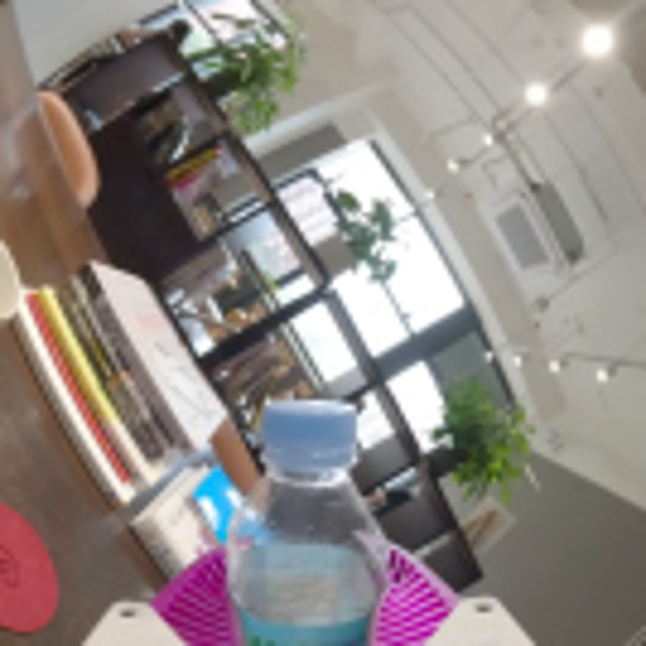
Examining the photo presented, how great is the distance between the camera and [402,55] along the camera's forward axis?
5035 mm

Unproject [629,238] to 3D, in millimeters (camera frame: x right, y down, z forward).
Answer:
(3109, -967, 3348)

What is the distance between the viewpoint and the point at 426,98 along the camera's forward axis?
17.326ft

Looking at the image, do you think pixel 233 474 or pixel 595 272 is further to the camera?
pixel 595 272

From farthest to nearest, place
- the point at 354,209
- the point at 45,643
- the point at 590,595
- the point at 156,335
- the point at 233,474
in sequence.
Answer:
the point at 590,595
the point at 354,209
the point at 233,474
the point at 156,335
the point at 45,643

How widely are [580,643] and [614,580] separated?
2.292ft

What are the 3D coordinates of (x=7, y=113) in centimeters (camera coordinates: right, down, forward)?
(-53.3, -39.5, 50.1)

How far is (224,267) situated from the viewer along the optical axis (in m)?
1.611

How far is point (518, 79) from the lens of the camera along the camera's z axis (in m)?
3.534

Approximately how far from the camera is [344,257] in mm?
1691

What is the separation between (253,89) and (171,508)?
181.9cm

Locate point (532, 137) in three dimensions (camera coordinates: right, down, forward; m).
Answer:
(2.380, -2.167, 3.996)

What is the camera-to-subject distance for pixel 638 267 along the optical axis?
336.3 centimetres

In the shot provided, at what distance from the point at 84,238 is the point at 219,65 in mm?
1412

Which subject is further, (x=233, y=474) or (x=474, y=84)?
(x=474, y=84)

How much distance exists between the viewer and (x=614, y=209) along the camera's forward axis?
132.78 inches

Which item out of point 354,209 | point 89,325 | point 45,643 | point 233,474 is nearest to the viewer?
point 45,643

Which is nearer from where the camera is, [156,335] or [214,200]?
[156,335]

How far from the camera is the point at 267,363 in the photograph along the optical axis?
62.62 inches

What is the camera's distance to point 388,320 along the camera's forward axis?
6.239 m

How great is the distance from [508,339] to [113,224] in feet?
18.999

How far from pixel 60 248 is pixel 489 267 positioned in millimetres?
6163

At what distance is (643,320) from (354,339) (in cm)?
385.0
